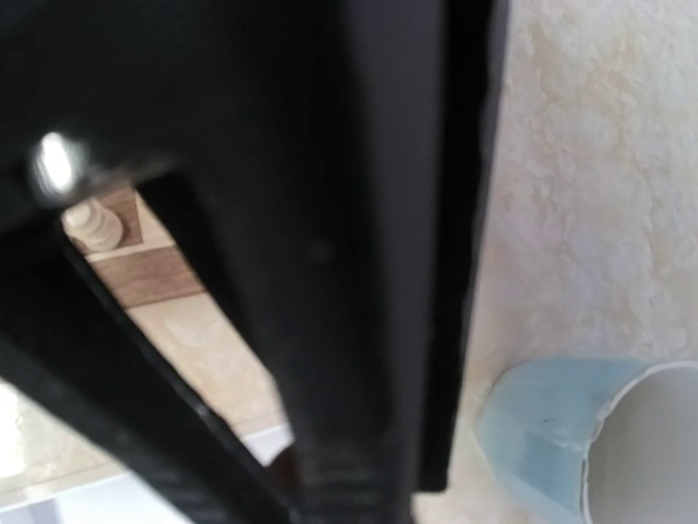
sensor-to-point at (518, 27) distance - 31.4cm
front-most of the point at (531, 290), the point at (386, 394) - the point at (386, 394)
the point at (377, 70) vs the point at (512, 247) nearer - the point at (377, 70)
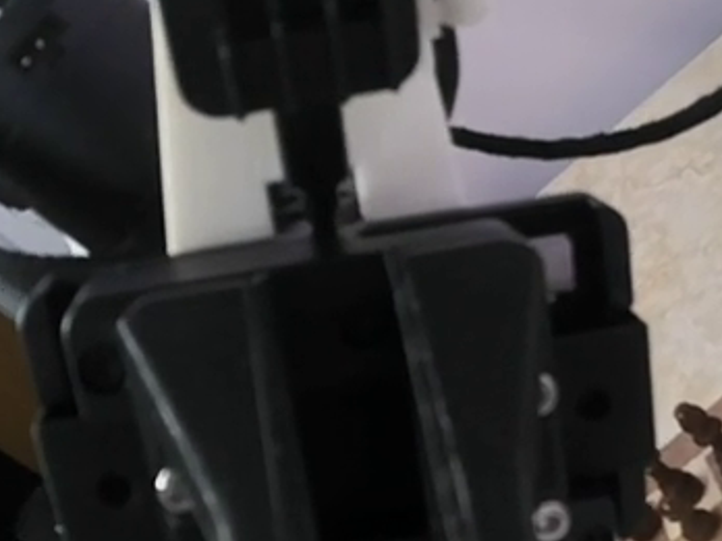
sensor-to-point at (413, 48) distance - 14.7cm
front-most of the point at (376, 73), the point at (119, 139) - the point at (376, 73)
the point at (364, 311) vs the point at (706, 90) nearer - the point at (364, 311)
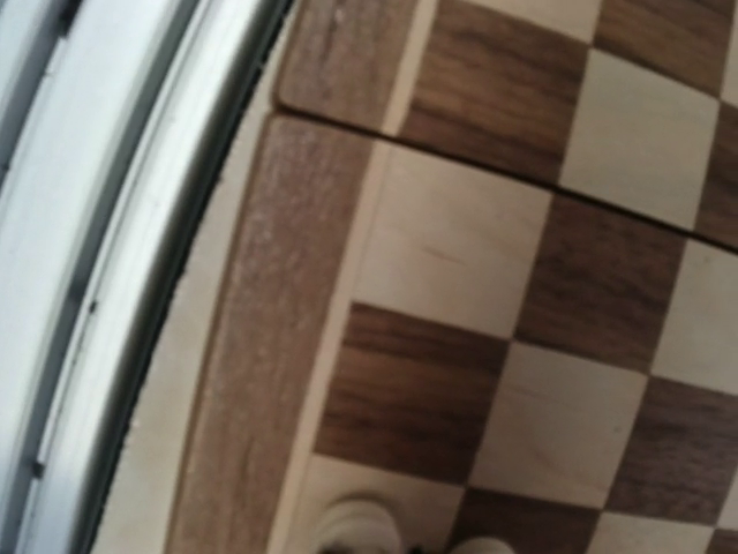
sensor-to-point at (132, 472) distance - 12.9cm
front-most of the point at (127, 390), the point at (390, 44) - the point at (390, 44)
